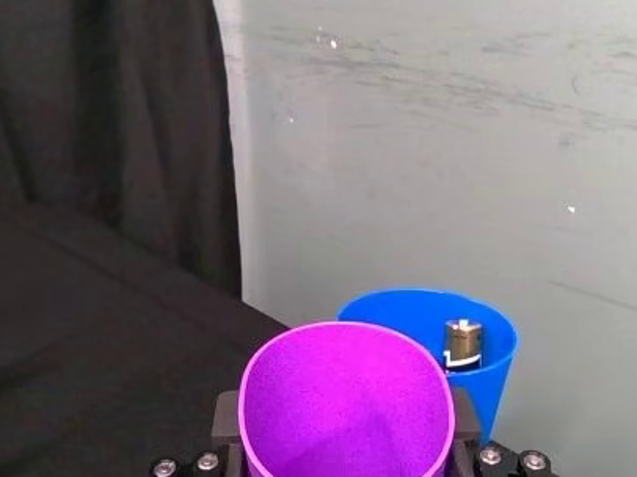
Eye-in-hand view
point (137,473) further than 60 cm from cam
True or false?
False.
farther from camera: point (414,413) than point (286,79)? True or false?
False.
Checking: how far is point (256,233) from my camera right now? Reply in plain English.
Point (256,233) appears at a camera distance of 104.0 cm.
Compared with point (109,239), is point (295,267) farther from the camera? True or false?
True.
